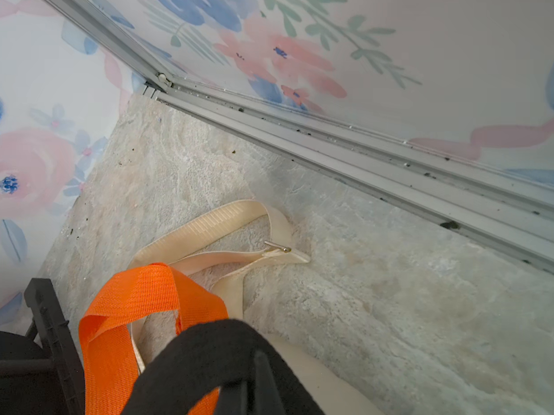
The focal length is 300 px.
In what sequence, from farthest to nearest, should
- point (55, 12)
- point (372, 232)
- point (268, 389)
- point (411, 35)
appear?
point (55, 12), point (372, 232), point (411, 35), point (268, 389)

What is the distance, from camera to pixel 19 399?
0.31 m

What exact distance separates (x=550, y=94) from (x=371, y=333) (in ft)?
0.52

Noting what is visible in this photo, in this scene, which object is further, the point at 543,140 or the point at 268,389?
the point at 543,140

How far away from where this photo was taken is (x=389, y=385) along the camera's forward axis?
0.655 feet

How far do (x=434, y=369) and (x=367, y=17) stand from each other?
0.19 metres

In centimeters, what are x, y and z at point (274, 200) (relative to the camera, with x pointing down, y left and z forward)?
(-0.7, 0.4, 28.4)

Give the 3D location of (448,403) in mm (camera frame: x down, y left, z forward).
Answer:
(105, -98, 184)

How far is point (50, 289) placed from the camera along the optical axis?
0.43 meters

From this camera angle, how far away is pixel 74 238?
1.469ft

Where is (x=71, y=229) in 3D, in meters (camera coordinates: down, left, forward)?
(0.032, 0.331, 0.458)

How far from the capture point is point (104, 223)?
0.42 m

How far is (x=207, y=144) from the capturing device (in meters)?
0.36

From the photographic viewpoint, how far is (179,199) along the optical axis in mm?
354

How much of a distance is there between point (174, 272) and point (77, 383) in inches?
8.87

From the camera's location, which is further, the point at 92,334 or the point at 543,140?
the point at 92,334

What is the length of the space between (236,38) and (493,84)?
0.637 ft

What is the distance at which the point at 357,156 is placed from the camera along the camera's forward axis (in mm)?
298

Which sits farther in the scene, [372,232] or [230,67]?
[230,67]

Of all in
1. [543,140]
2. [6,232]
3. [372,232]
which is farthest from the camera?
[6,232]

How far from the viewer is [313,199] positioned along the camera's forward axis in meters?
0.26

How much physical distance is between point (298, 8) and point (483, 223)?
0.18 m

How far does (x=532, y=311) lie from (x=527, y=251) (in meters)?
0.04
